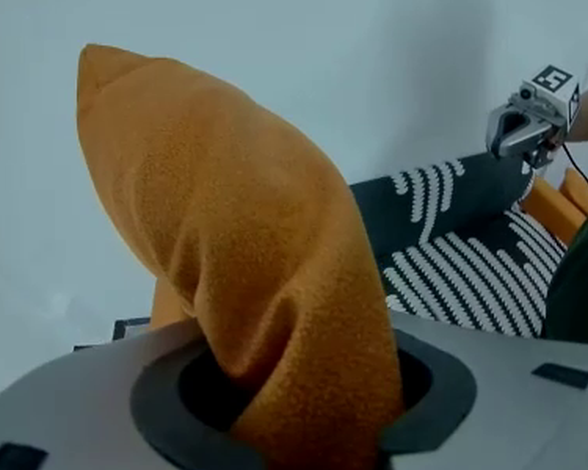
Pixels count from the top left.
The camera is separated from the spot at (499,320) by 643 millimeters.
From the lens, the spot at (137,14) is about 269 millimeters away.
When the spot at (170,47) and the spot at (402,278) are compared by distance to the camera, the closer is the spot at (170,47).
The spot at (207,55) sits 363 millimeters from the camera.
